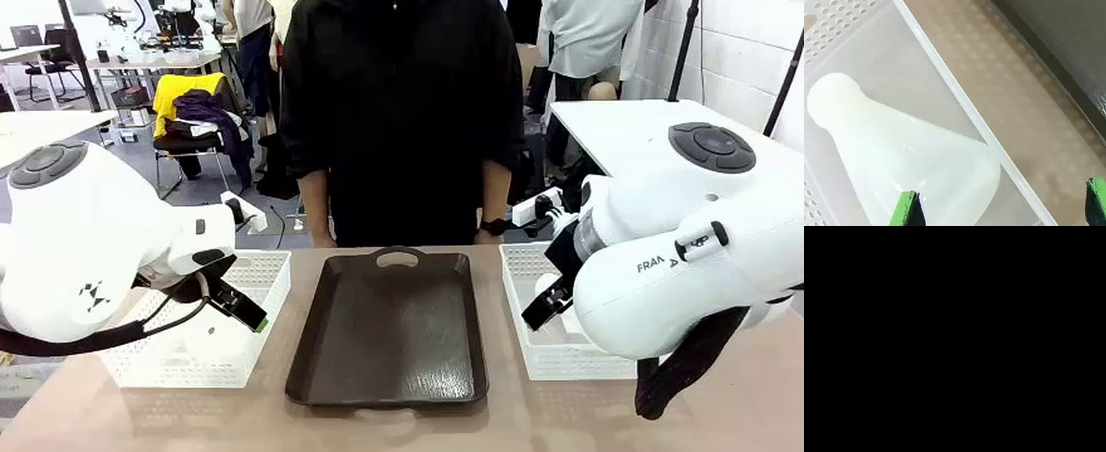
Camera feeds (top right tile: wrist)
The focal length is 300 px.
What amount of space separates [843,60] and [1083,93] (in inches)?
9.54

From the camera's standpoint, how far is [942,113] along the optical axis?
10.70 inches

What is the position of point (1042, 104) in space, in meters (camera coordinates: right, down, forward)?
(0.074, -0.007, 0.249)

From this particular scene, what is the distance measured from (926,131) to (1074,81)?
132mm

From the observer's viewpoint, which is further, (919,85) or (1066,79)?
(919,85)

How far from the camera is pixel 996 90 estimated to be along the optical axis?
0.857 feet

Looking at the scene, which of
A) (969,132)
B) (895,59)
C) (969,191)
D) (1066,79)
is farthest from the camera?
(895,59)

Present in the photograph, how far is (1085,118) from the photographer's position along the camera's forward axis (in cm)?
21.9

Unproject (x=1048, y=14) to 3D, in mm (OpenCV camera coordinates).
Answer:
(83, -90, 254)

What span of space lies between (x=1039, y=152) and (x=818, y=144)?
0.749 feet

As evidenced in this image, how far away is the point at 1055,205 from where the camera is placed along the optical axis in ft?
0.775

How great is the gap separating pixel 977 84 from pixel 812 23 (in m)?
0.191

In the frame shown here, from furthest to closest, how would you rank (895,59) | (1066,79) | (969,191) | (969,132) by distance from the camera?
(895,59), (969,132), (1066,79), (969,191)

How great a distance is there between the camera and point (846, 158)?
0.228 meters

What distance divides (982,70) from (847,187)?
17.7cm

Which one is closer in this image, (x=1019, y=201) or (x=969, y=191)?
(x=969, y=191)

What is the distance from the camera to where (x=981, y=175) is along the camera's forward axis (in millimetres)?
182

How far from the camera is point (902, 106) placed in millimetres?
284

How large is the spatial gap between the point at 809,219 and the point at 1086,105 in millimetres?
280

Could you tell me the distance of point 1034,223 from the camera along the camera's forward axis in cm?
24.0

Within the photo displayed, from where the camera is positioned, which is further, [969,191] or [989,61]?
[989,61]

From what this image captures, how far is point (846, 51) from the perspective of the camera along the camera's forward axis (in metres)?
0.311

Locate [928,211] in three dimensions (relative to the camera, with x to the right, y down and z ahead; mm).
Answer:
(-17, 61, 182)
